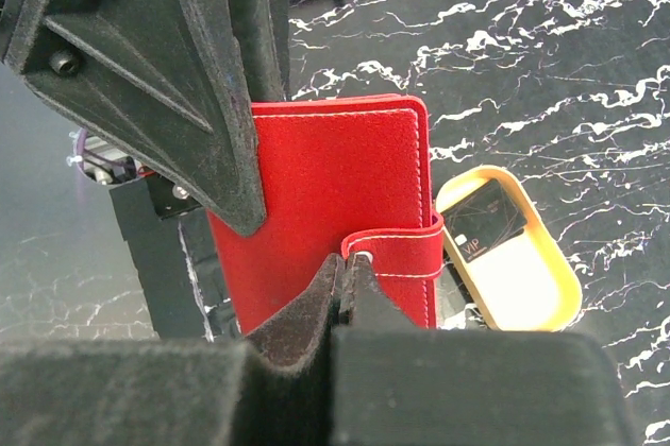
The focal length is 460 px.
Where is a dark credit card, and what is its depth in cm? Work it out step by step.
Position in the image: (486, 220)
Opposite edges: (452, 237), (513, 202)
Apparent size = sqrt((513 - 452)^2 + (237 - 202)^2) = 70 px
True size: about 8.0 cm
Distance = focal length * true size / apparent size = 460 * 8.0 / 70 = 52.6 cm
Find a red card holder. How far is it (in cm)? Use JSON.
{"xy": [341, 150], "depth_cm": 13.3}
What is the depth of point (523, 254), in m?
0.521
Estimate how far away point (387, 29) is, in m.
0.595
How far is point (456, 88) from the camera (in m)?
0.579
